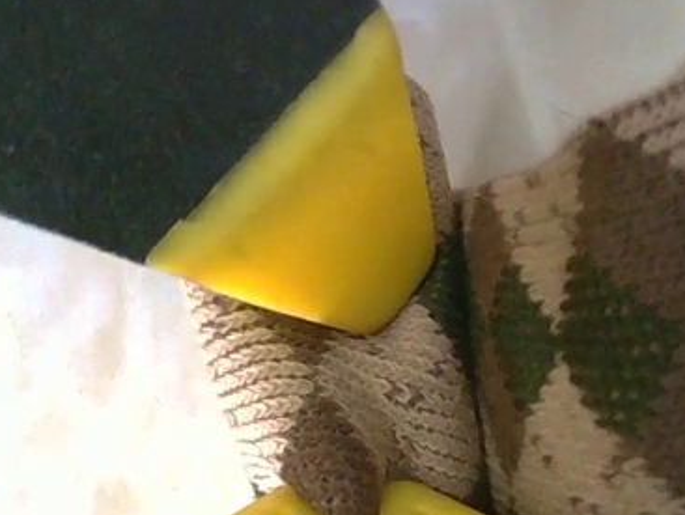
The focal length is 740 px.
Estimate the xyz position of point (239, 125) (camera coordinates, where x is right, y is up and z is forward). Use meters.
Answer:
(-0.010, 0.013, 0.072)

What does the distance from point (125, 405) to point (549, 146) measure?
4.06 inches

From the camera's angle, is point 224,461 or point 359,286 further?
point 224,461

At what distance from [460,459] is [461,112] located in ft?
0.222

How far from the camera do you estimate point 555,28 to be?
12.6 centimetres

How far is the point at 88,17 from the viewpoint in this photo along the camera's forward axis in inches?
2.41

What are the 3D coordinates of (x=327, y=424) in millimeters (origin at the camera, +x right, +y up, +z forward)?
(-2, -19, 85)

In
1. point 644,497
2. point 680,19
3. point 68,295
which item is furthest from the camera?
point 68,295

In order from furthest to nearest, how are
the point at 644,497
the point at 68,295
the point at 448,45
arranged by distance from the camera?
1. the point at 68,295
2. the point at 448,45
3. the point at 644,497

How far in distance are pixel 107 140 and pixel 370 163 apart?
0.030 m

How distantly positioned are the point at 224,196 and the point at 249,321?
0.077 ft

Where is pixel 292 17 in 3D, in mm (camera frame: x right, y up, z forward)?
(-5, 23, 71)

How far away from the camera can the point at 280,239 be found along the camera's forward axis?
0.080m

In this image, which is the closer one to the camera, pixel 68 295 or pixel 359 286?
pixel 359 286

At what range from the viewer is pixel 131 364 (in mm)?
162

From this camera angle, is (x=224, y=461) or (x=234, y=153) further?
(x=224, y=461)

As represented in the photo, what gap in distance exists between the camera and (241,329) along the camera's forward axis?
9.4 cm

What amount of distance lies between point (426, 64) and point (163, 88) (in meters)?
0.083

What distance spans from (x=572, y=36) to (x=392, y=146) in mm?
57

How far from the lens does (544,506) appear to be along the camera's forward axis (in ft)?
0.256

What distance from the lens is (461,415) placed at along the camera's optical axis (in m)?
0.089

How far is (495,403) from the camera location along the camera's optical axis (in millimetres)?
87

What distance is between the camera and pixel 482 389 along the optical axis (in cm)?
9.0
